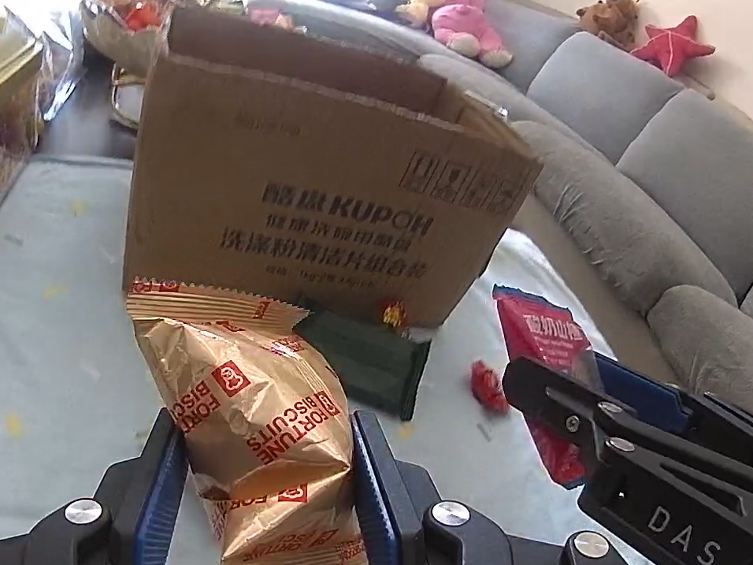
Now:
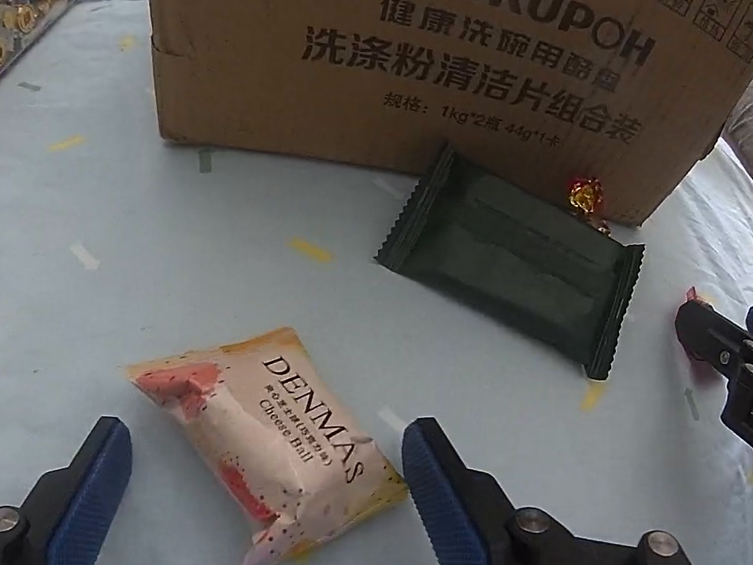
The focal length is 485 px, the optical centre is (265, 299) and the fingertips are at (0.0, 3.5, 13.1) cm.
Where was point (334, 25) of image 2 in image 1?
[240, 228]
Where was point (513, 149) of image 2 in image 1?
[344, 292]
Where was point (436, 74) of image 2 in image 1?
[297, 253]
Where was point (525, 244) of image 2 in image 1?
[354, 350]
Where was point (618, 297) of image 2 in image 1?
[415, 373]
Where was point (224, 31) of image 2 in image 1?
[174, 232]
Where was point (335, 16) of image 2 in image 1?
[240, 223]
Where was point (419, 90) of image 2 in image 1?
[286, 263]
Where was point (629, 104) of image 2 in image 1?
[418, 256]
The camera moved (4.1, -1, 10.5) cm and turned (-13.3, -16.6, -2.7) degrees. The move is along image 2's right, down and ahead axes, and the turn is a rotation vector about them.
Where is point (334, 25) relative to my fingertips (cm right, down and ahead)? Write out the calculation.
In image 1: (240, 228)
Lens distortion: too large to triangulate
Estimated depth ~ 13.1 cm
Right of the camera ~ 2.1 cm
Down from the camera ~ -8.4 cm
Offset = (right, down, depth) - fingertips = (2.1, -8.4, 13.1) - (0.0, 3.5, 13.1) = (2.1, -11.9, 0.0) cm
Would the fingertips close on that exact spot? no
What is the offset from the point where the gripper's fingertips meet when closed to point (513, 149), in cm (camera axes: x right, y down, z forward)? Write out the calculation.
In image 1: (344, 292)
Lens distortion: too large to triangulate
Estimated depth ~ 16.1 cm
Right of the camera ~ 9.4 cm
Down from the camera ~ -5.7 cm
Offset = (right, down, depth) - fingertips = (9.4, -5.7, 16.1) - (0.0, 3.5, 13.1) = (9.4, -9.2, 3.0) cm
Would the fingertips close on that exact spot? no
